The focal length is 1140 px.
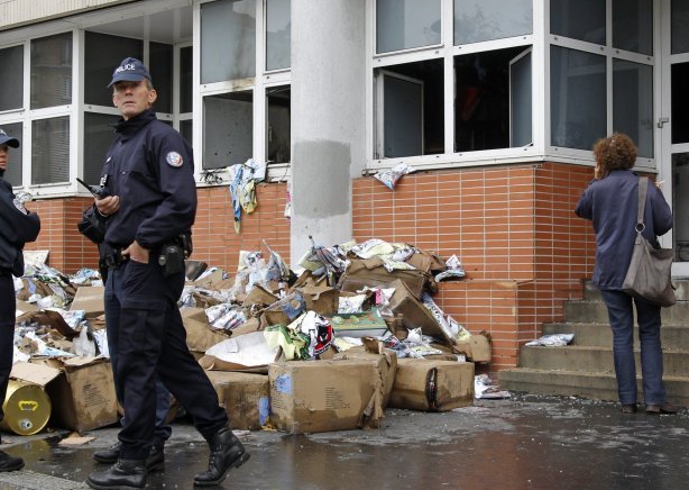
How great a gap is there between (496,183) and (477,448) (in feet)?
12.5

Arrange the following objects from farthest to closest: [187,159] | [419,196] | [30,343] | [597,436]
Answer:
[419,196]
[30,343]
[597,436]
[187,159]

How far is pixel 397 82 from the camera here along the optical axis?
11639 mm

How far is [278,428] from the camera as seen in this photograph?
7.64 metres

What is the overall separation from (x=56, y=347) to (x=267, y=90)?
4761 millimetres

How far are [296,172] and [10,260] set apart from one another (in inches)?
207

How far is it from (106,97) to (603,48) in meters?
7.16

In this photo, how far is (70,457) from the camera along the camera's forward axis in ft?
22.3

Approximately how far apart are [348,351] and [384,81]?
4.15m

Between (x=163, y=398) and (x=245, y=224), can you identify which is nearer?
(x=163, y=398)

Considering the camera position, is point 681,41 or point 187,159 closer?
point 187,159

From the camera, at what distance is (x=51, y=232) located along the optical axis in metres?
14.8

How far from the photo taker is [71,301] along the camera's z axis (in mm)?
11860

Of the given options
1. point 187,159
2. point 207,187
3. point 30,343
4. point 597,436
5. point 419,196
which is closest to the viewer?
point 187,159

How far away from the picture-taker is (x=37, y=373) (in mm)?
7648

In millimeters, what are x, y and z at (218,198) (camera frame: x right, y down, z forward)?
(-1447, -534, 13022)

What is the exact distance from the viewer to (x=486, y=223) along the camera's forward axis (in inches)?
409

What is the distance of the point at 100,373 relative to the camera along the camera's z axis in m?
7.81

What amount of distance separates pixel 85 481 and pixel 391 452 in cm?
186

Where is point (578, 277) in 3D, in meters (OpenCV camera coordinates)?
(2.14, 0.29, 10.49)

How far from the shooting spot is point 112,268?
5.92 metres

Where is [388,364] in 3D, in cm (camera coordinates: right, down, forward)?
(32, 87, 834)
